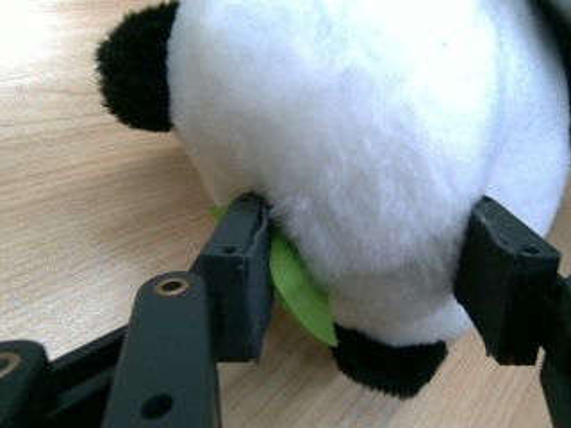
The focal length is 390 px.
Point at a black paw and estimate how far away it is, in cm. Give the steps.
Location: (389, 361)
Edge pixels: (333, 356), (433, 372)
Apparent span = √((433 − 333)² + (372 − 356)²) = 101 px
True span ≈ 3.3 cm
Depth = focal length × true span ÷ apparent span = 390 × 3.3 ÷ 101 = 12.7 cm
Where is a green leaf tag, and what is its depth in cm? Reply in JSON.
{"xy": [300, 291], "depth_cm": 9.2}
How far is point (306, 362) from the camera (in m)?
0.135
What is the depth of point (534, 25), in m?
0.111
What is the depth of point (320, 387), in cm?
13.3
